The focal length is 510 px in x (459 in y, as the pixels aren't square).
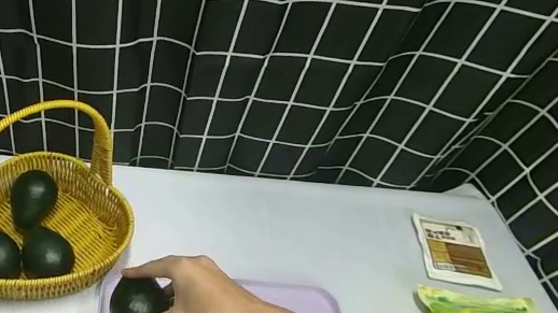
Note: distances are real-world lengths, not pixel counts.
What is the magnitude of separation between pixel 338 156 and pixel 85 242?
42.0 centimetres

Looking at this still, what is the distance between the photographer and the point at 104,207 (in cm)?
67.6

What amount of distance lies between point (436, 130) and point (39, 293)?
0.593 meters

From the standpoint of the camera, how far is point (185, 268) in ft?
1.605

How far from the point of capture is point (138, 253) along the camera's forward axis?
678 millimetres

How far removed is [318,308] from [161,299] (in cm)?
22.8

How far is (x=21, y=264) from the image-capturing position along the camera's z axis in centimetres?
57.0

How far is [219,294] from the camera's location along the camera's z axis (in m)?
0.467

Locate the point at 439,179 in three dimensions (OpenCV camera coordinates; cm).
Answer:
(25.7, 4.0, 96.3)

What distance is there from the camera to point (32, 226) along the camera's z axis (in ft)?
1.999

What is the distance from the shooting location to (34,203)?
614 mm

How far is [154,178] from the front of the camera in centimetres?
79.1

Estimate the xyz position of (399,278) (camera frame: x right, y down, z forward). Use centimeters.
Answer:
(15.2, 17.9, 76.0)

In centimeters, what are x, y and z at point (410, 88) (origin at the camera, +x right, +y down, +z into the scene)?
(17.2, -10.4, 77.1)

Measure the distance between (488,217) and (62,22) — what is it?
712 millimetres

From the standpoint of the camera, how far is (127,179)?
2.530ft
